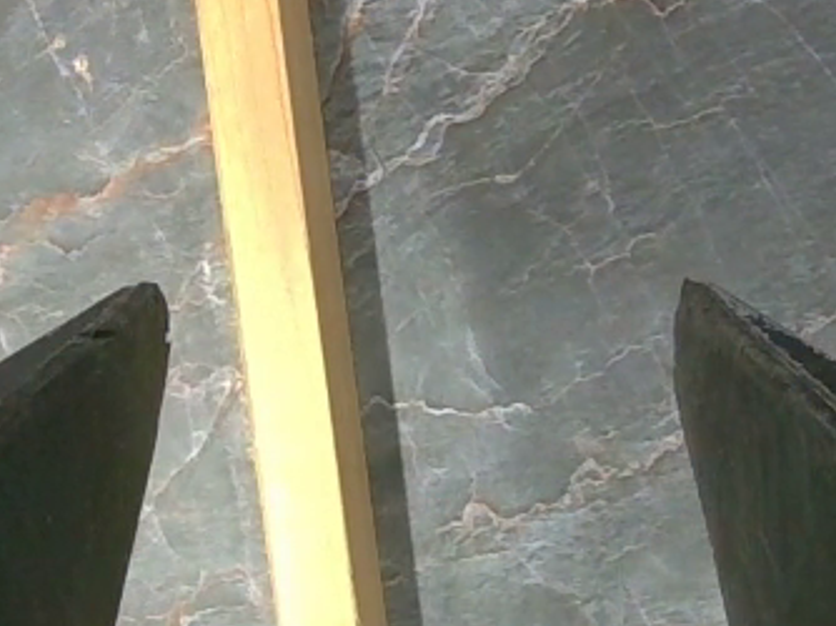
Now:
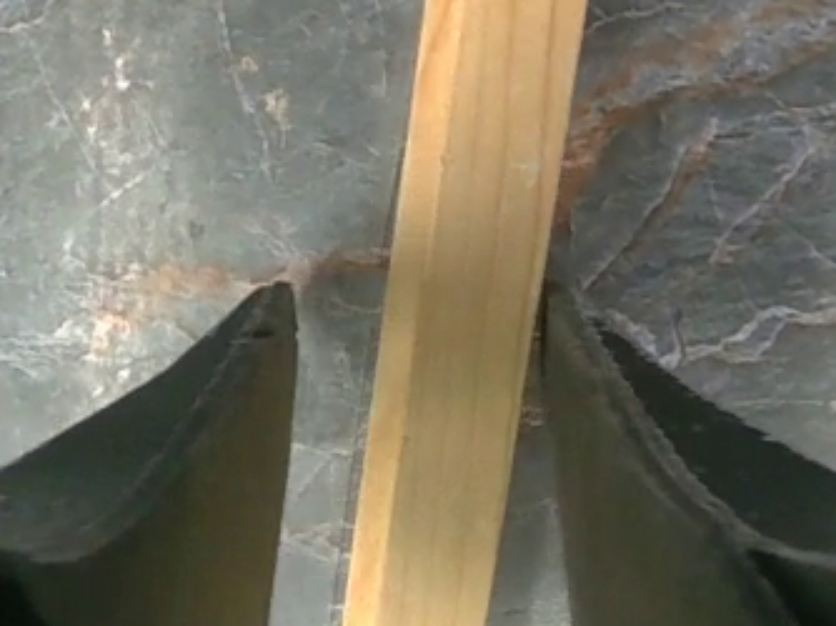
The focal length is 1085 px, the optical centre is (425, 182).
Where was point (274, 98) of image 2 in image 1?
[79, 62]
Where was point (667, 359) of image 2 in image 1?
[374, 175]
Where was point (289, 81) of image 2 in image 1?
[86, 47]
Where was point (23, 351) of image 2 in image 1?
out of view
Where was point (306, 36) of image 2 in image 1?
[90, 13]
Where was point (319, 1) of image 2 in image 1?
out of view
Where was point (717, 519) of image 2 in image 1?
on the gripper
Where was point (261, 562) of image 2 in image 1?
on the gripper
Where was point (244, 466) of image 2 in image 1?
on the gripper
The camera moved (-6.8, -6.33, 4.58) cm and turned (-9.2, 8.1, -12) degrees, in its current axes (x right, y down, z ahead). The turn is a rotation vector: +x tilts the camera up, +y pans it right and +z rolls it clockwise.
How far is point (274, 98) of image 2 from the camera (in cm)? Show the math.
In image 1: (79, 62)
Lens distortion: small
With the camera's turn undone = (79, 62) rotated by (9.2, -8.1, 12) degrees = (-60, -225)
Disparity in x = -60 - 274 = -334 px
Pixels from centre = -60 - 425 = -485 px
Depth = (focal length * move right - pixels from centre * move ahead) / disparity = (1085 * (-6.8) - (-485) * 4.58) / (-334) = (-7378 - (-2221.3)) / (-334) = -5156.7 / (-334) = 15.4 cm
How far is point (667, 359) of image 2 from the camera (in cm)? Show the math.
In image 1: (374, 175)
Lens distortion: small
With the camera's turn undone = (374, 175) rotated by (9.2, -8.1, 12) degrees = (238, -29)
Disparity in x = 238 - 667 = -429 px
Pixels from centre = 238 - 425 = -187 px
Depth = (focal length * move right - pixels from centre * move ahead) / disparity = (1085 * (-6.8) - (-187) * 4.58) / (-429) = (-7378 - (-856.46)) / (-429) = -6521.54 / (-429) = 15.2 cm
